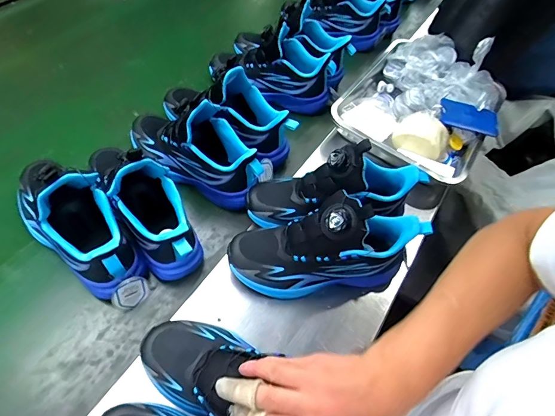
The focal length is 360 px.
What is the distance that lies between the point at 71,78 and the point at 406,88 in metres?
0.71

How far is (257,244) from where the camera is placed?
1.578 feet

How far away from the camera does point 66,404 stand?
16.51 inches

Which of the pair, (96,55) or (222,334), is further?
(96,55)

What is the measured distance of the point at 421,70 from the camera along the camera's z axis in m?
0.76

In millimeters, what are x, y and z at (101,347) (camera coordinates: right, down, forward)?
(-223, 178, 459)

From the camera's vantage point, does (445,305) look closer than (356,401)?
No

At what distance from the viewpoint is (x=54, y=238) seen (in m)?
0.43

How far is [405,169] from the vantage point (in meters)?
0.52

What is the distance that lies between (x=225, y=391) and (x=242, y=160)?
30.4 centimetres

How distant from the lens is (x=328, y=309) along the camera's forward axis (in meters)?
0.51

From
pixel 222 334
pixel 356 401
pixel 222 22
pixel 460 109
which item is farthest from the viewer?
pixel 222 22

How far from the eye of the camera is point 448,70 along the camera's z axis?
77.0 cm

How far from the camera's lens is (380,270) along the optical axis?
1.590 feet

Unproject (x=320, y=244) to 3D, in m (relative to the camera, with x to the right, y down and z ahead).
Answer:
(0.054, 0.046, 0.449)

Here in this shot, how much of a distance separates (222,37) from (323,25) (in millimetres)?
566

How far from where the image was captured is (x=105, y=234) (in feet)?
1.57

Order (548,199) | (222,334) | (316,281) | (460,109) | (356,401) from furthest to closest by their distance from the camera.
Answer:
(548,199)
(460,109)
(316,281)
(222,334)
(356,401)

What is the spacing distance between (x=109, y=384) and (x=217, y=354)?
16.3 cm

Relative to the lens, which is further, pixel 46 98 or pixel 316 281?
pixel 46 98

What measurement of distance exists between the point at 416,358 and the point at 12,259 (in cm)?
52.8

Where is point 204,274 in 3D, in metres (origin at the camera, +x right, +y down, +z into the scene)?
(-0.107, 0.099, 0.533)

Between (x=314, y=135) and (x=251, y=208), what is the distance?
279 mm
